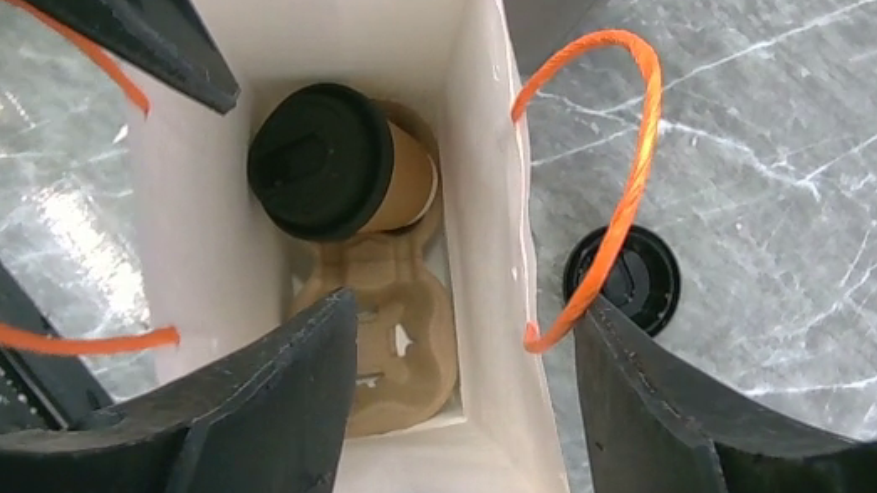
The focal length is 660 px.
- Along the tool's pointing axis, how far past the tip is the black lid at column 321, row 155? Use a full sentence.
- The approach depth from the fingertips to the black lid at column 321, row 155 is about 17.4 cm.
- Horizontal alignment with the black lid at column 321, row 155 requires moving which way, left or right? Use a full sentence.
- Compared with the jaws, the black lid at column 321, row 155 is off to the left.
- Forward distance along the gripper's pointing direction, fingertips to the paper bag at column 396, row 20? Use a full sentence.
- The along-axis distance from the fingertips to the paper bag at column 396, row 20 works out to 18.0 cm.
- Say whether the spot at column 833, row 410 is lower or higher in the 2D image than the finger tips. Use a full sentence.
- The spot at column 833, row 410 is lower in the 2D image.
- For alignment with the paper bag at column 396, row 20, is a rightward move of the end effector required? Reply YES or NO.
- NO.
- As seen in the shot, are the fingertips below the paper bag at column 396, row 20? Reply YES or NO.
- YES.
